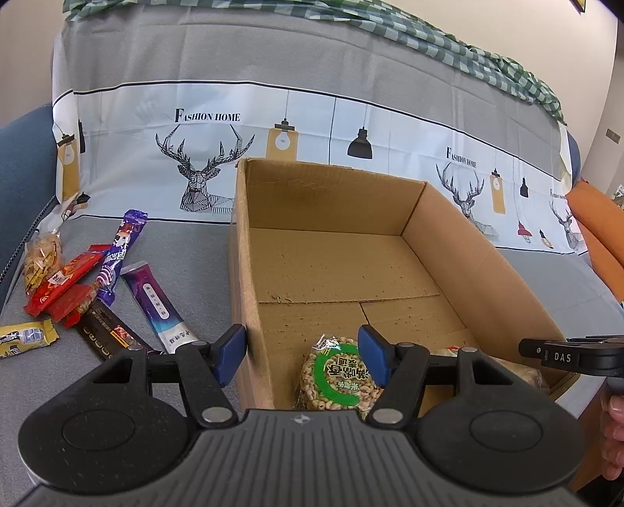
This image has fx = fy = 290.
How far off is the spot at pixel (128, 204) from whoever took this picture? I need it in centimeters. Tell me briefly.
The spot at pixel (128, 204) sits about 42.2 cm away.
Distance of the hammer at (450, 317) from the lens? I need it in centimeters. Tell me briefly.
No hammer in view, so I can't say.
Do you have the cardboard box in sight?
Yes.
